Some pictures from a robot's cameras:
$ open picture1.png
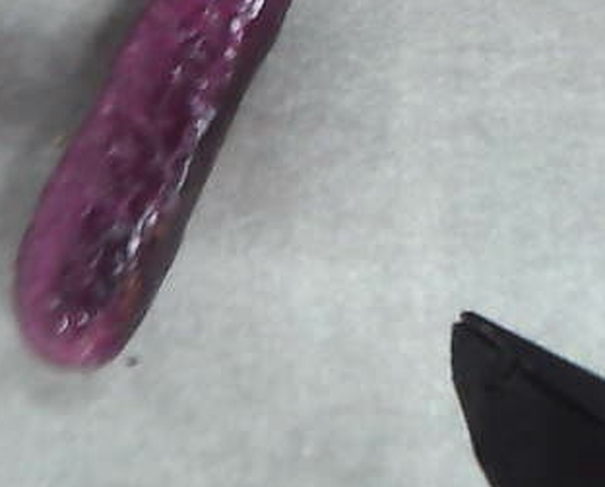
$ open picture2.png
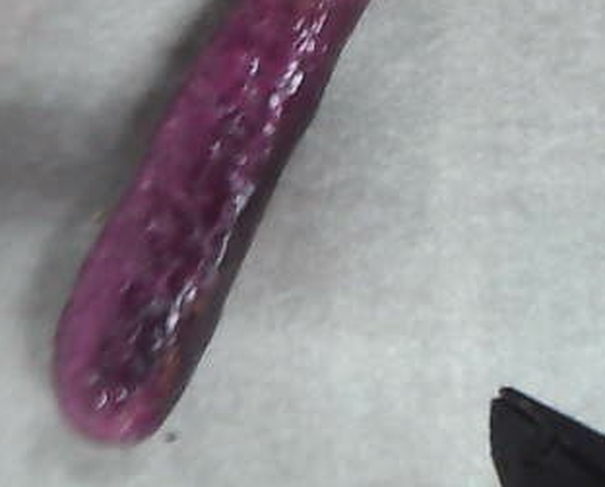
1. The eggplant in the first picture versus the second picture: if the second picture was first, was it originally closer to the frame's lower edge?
yes
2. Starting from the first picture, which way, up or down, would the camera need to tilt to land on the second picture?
up
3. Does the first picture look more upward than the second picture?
no
